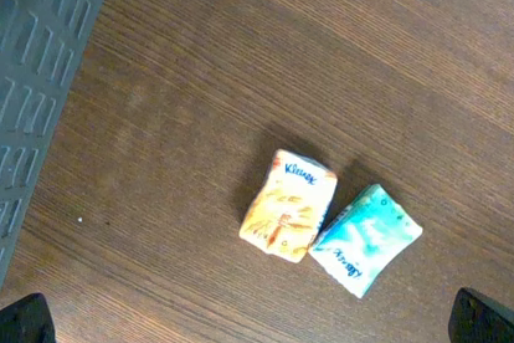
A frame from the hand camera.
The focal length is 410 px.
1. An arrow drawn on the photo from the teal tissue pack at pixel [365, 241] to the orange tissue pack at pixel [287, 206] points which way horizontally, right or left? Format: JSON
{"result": "left"}
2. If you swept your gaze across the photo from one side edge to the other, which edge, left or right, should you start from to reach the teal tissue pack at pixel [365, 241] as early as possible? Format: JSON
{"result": "right"}
